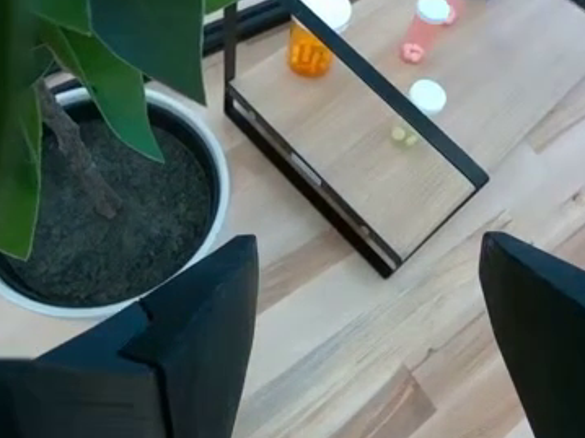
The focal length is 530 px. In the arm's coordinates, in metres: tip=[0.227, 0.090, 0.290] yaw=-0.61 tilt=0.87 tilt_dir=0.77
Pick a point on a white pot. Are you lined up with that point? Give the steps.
White pot: at (2, 285)
Going straight down, the gripper lands at: (248, 395)
Error right in the image ≈ -0.130 m
Error up in the image ≈ 0.034 m
Image right, in the arm's axes = (cos(yaw), sin(yaw)) = (cos(-0.61), sin(-0.61)) = (0.820, -0.573)
Image up, in the arm's axes = (-sin(yaw), cos(yaw)) = (0.573, 0.820)
Move = error right × image right + error up × image up = -0.130 × (0.820, -0.573) + 0.034 × (0.573, 0.820) = (-0.087, 0.102) m
New position = tip + move = (0.227, 0.090) + (-0.087, 0.102) = (0.140, 0.192) m
Length of the move = √((-0.087)² + 0.102²) = 0.134 m
Lined up (within 0.02 m)? 0.134 ≥ 0.02, so no
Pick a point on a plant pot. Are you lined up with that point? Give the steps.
Plant pot: at (43, 285)
Going straight down, the gripper lands at: (248, 395)
Error right in the image ≈ -0.118 m
Error up in the image ≈ 0.040 m
Image right, in the arm's axes = (cos(yaw), sin(yaw)) = (cos(-0.61), sin(-0.61)) = (0.820, -0.573)
Image up, in the arm's axes = (-sin(yaw), cos(yaw)) = (0.573, 0.820)
Move = error right × image right + error up × image up = -0.118 × (0.820, -0.573) + 0.040 × (0.573, 0.820) = (-0.074, 0.100) m
New position = tip + move = (0.227, 0.090) + (-0.074, 0.100) = (0.153, 0.190) m
Length of the move = √((-0.074)² + 0.100²) = 0.124 m
Lined up (within 0.02 m)? 0.124 ≥ 0.02, so no
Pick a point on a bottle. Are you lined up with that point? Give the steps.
Bottle: at (434, 7)
Going straight down, the gripper lands at: (248, 395)
Error right in the image ≈ 0.122 m
Error up in the image ≈ 0.279 m
Image right, in the arm's axes = (cos(yaw), sin(yaw)) = (cos(-0.61), sin(-0.61)) = (0.820, -0.573)
Image up, in the arm's axes = (-sin(yaw), cos(yaw)) = (0.573, 0.820)
Move = error right × image right + error up × image up = 0.122 × (0.820, -0.573) + 0.279 × (0.573, 0.820) = (0.260, 0.159) m
New position = tip + move = (0.227, 0.090) + (0.260, 0.159) = (0.487, 0.249) m
Length of the move = √(0.260² + 0.159²) = 0.305 m
Lined up (within 0.02 m)? 0.305 ≥ 0.02, so no
